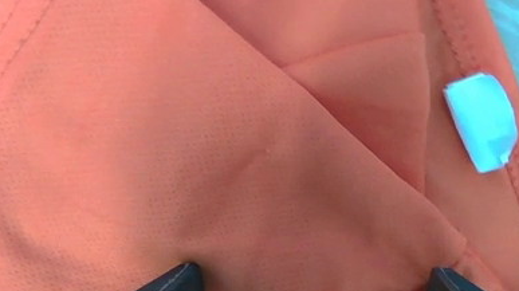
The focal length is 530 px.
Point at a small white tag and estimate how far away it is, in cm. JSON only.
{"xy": [478, 101], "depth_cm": 14.1}
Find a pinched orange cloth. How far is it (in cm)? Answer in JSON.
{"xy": [145, 83], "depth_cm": 13.9}
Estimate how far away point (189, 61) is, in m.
0.138
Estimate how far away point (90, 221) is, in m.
0.142
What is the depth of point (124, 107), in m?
0.139
